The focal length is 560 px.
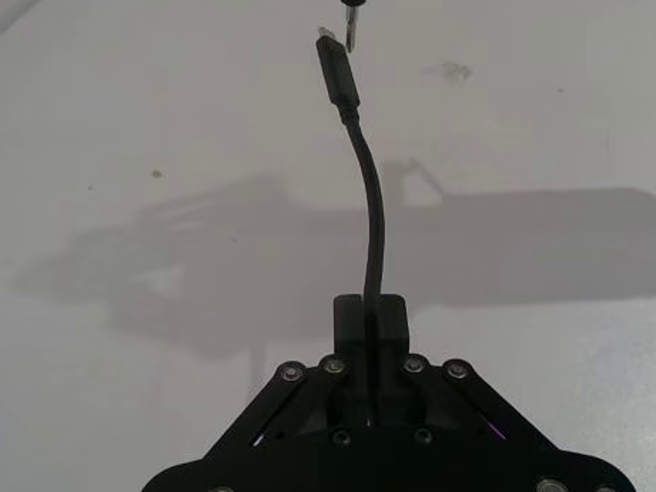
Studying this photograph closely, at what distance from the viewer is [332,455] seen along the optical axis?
109 millimetres

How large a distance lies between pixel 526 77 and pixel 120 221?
256 mm

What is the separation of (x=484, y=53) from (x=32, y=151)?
295 mm

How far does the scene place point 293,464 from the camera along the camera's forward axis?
0.353 ft

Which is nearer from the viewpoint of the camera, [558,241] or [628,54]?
[558,241]

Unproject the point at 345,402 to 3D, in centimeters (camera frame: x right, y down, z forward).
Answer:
(0.5, 4.2, 14.7)

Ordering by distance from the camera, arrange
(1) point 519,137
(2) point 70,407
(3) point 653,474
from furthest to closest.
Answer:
(1) point 519,137 > (2) point 70,407 > (3) point 653,474

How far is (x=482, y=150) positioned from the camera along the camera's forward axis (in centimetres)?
31.6

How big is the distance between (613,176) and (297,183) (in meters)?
0.172

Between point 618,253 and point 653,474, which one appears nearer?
point 653,474

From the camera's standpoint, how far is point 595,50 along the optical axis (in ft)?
1.148

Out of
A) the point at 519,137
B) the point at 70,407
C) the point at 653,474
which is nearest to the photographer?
the point at 653,474

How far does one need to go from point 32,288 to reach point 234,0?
0.260 m

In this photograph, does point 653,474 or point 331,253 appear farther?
point 331,253

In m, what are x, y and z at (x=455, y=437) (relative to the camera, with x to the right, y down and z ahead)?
(0.026, 0.039, 0.112)

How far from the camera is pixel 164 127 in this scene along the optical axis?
0.361m

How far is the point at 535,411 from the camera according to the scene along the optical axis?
9.18 inches

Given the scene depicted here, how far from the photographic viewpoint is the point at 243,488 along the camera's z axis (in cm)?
10.3

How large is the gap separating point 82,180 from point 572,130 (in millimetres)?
289

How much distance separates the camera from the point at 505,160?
310 millimetres

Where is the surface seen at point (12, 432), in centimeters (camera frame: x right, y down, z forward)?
(-14.9, 8.8, 26.4)

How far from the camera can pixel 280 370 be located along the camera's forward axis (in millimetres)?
151

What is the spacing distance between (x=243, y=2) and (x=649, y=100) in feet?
0.950
